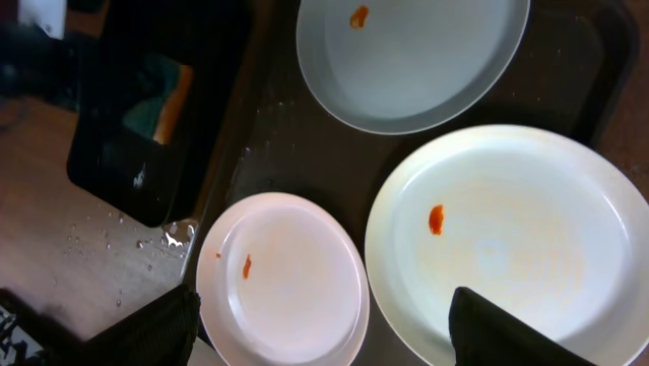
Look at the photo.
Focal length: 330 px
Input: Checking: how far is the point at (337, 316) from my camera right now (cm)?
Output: 31 cm
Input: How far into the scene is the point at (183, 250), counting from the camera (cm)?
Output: 39 cm
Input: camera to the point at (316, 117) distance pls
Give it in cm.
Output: 33 cm
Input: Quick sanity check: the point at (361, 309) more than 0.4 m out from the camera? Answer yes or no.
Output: no
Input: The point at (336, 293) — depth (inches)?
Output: 12 in
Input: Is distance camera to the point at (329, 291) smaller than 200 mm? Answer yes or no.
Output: no
